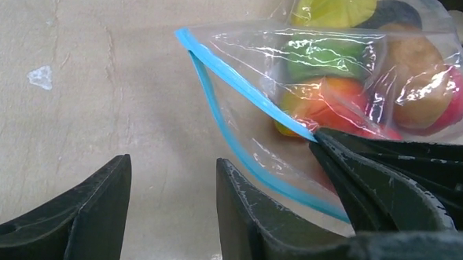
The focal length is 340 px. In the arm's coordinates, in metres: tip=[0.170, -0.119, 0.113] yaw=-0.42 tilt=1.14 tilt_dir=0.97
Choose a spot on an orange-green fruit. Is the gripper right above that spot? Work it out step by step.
Orange-green fruit: pixel (325, 102)
Going straight down, the gripper lands at: (124, 177)
Error right in the image ≈ 0.151 m
Error up in the image ≈ 0.061 m
Image right, in the arm's axes = (cos(yaw), sin(yaw)) = (cos(-0.42), sin(-0.42)) = (0.913, -0.408)
Image up, in the arm's axes = (-sin(yaw), cos(yaw)) = (0.408, 0.913)
Move = error right × image right + error up × image up = 0.151 × (0.913, -0.408) + 0.061 × (0.408, 0.913) = (0.163, -0.006) m
Goal = tip + move = (0.170, -0.119) + (0.163, -0.006) = (0.333, -0.125) m
Length of the move = √(0.163² + (-0.006)²) = 0.163 m
Lined up (within 0.02 m)? 0.163 ≥ 0.02, so no
